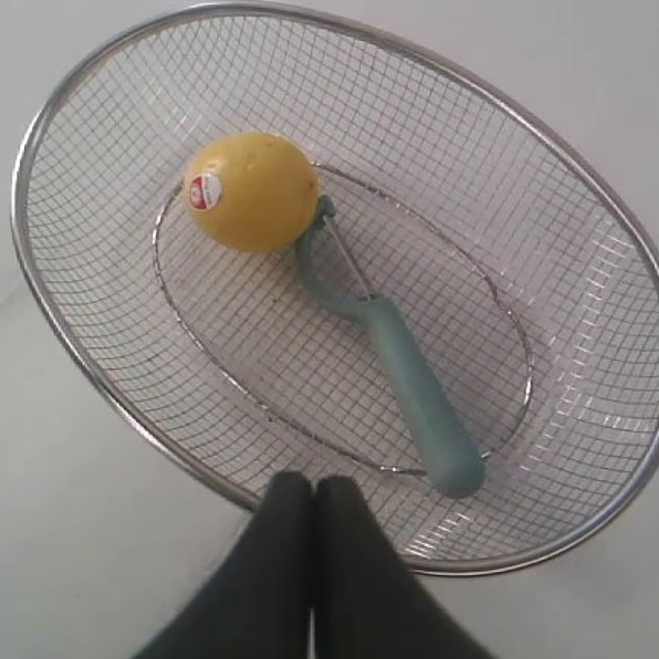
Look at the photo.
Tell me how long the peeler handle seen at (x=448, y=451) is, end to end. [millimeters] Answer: 103mm
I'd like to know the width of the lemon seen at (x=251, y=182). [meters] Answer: 0.059m
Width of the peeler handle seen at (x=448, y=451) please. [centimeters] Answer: 2.1cm
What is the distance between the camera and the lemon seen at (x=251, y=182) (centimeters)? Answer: 32.1cm
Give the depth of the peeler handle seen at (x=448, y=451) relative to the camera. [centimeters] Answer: 32.5cm
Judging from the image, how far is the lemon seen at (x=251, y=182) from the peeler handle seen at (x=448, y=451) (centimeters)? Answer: 14.3cm
